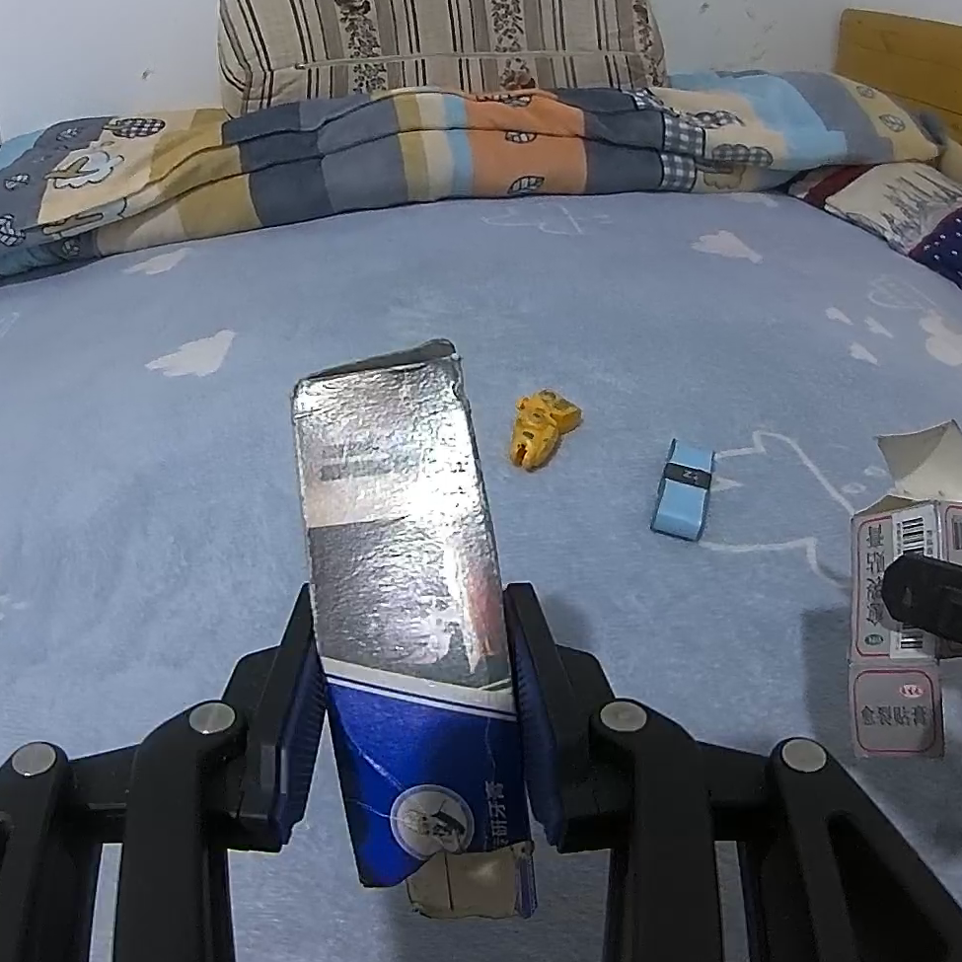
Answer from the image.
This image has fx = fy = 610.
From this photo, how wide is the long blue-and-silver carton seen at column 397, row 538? 3.2 cm
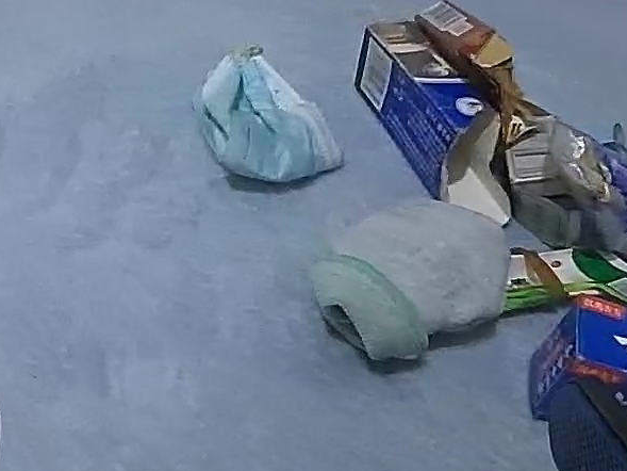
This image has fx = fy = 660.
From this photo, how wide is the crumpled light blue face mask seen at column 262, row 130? 7.5 cm
